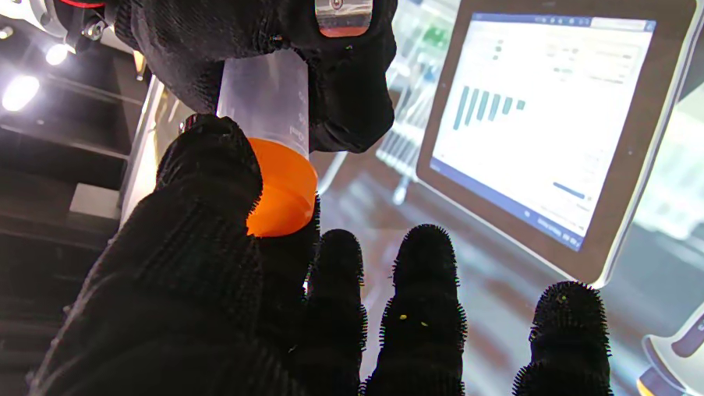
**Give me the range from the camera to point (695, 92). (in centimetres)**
55.2 centimetres

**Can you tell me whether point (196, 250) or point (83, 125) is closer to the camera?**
Point (196, 250)

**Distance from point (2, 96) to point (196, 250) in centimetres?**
459.6 centimetres

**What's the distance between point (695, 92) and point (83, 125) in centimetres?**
432.2 centimetres

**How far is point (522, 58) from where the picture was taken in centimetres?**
74.6 centimetres

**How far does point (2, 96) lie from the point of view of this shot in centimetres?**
342.2 centimetres

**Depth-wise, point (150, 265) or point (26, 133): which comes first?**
Point (150, 265)

